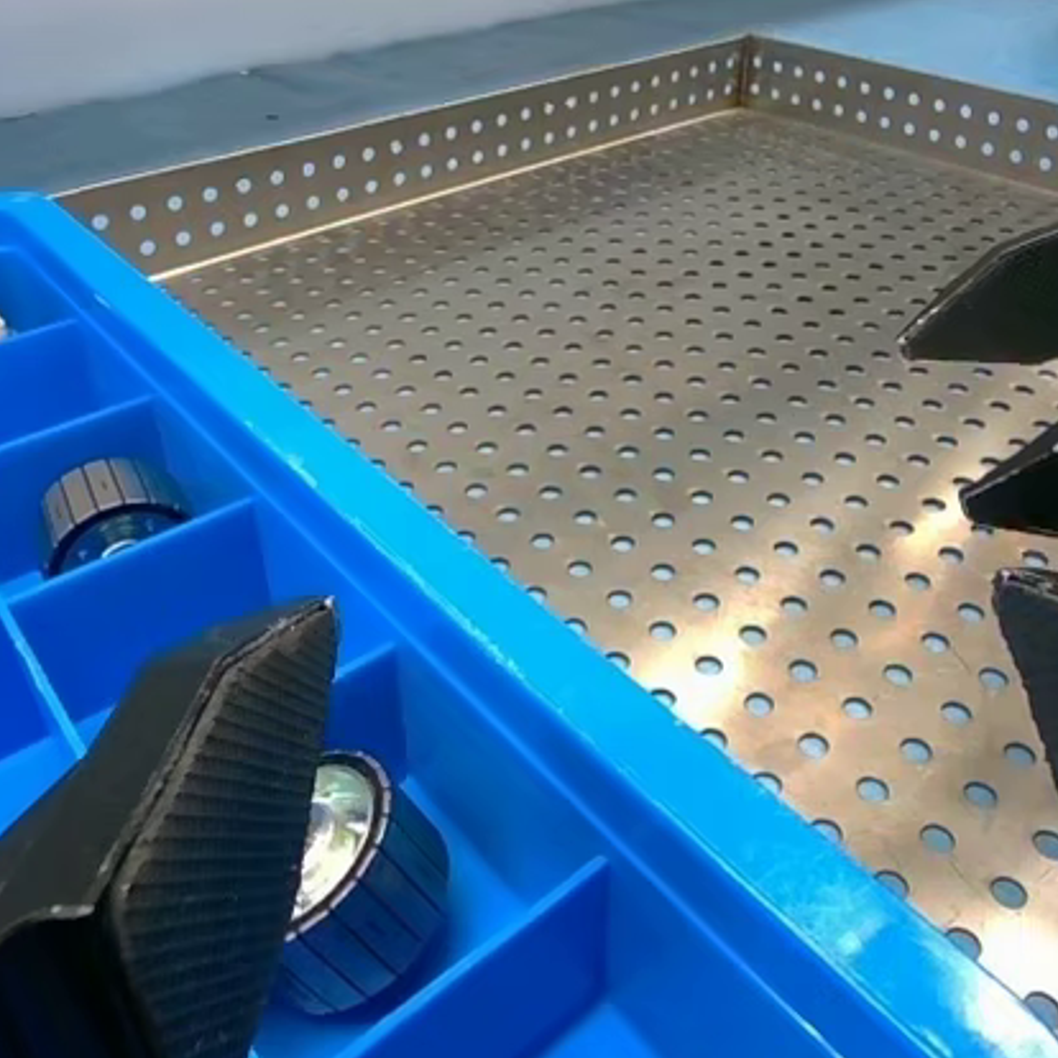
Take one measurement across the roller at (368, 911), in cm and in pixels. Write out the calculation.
Real size ~ 3.5 cm
Edge pixels: (349, 1011), (393, 783)
Size in pixels = sqrt((393 - 349)**2 + (1011 - 783)**2) = 232 px
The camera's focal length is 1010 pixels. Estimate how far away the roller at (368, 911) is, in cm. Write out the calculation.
Depth = focal length * real size / size in pixels = 1010 * 3.5 / 232 = 15.2 cm
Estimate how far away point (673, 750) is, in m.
0.135
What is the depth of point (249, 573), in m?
0.217
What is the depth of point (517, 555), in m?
0.264
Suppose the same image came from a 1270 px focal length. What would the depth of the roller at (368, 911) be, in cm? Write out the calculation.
Depth = focal length * real size / size in pixels = 1270 * 3.5 / 232 = 19.2 cm
